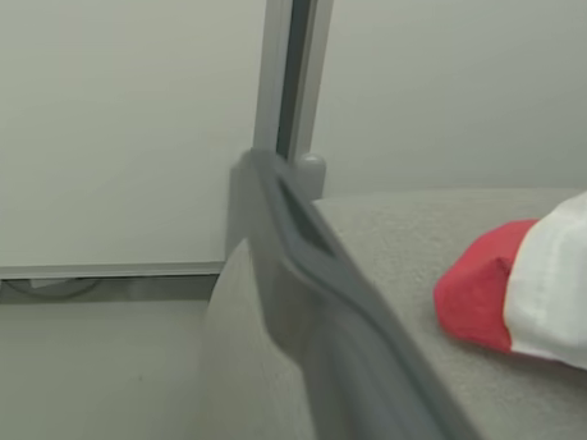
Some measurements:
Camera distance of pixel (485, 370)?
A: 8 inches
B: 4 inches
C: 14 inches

C

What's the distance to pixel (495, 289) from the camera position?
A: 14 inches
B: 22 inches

A

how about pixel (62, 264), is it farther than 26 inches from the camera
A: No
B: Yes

B

